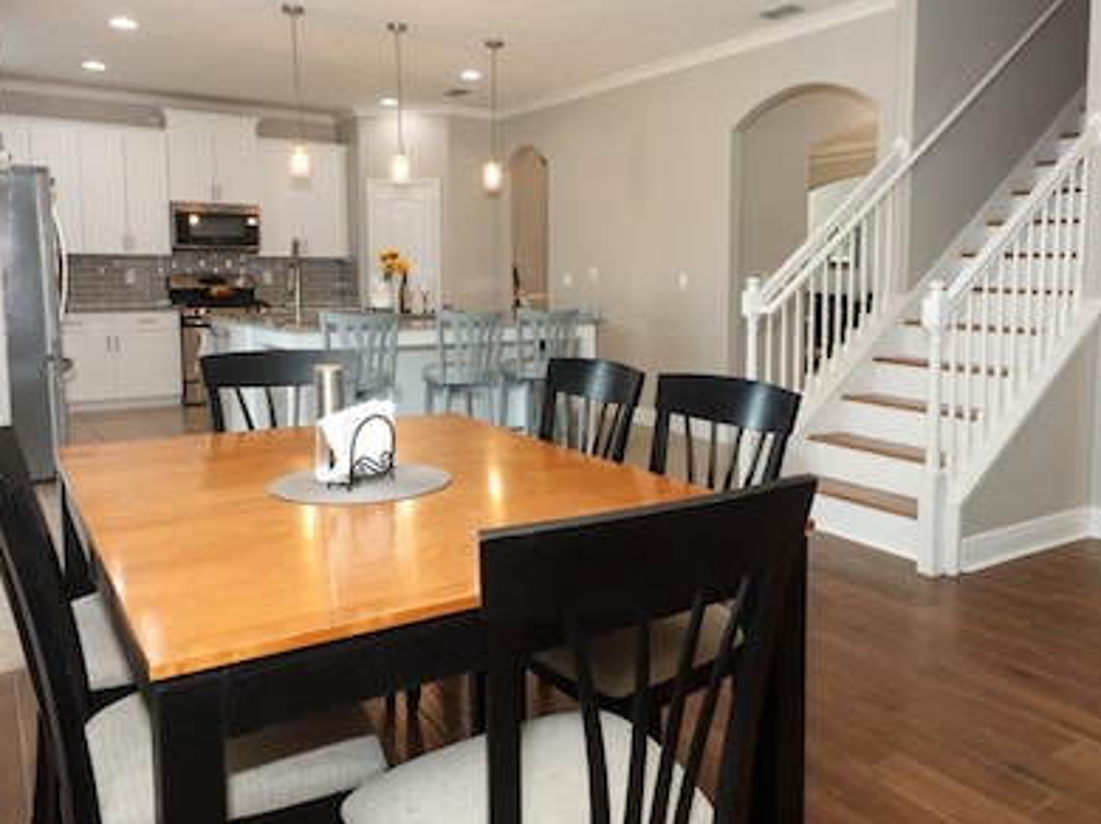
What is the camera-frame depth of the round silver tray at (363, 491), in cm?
188.4
